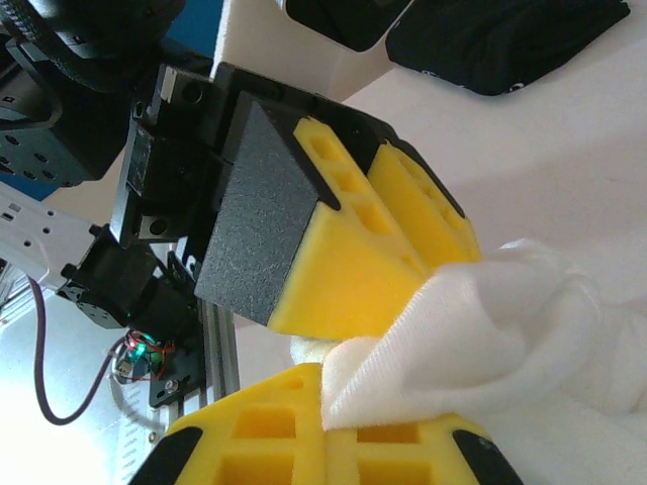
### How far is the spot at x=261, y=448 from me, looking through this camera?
59 millimetres

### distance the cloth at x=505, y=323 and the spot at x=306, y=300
41 millimetres

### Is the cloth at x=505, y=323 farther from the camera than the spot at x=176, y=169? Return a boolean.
False

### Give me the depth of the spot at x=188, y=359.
427 millimetres

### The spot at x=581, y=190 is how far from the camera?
324 millimetres

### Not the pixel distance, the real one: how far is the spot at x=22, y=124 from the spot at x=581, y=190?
381 millimetres

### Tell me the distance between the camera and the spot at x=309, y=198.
86 millimetres

